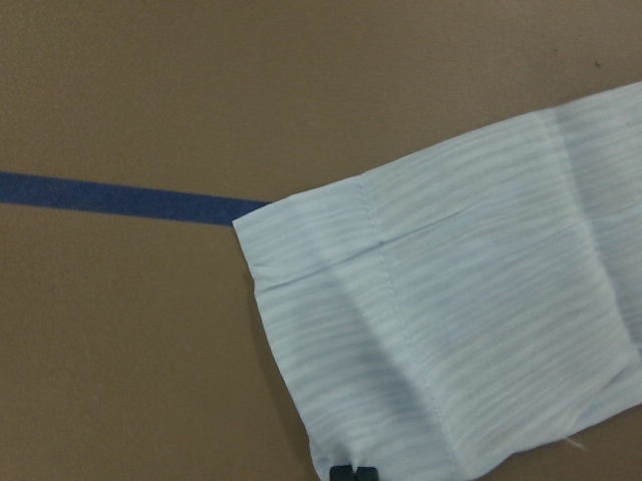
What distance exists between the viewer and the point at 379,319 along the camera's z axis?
167 millimetres

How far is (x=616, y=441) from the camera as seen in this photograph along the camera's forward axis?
0.183 meters

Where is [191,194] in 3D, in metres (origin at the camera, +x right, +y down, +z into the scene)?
(-0.045, -0.017, 0.161)

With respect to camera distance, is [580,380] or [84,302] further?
[580,380]

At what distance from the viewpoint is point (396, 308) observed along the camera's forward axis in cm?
16.9

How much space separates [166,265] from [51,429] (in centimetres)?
6.2

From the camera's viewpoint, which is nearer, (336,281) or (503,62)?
(336,281)

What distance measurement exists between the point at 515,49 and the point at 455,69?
2.9cm

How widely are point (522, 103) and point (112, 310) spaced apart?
173 mm

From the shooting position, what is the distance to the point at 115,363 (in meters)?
0.152

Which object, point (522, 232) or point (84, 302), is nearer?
point (84, 302)

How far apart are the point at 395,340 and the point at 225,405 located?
0.207 feet

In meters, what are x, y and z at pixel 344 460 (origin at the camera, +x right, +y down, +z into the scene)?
(0.008, 0.075, 0.160)

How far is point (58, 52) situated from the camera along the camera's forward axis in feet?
0.515

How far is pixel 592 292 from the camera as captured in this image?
0.605 feet

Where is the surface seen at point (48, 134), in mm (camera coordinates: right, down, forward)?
(-90, -36, 154)

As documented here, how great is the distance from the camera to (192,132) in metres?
0.163

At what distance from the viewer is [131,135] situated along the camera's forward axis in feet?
0.522

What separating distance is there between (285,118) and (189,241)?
5.6cm

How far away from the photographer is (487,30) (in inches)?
7.44

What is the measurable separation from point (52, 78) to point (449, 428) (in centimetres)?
18.3
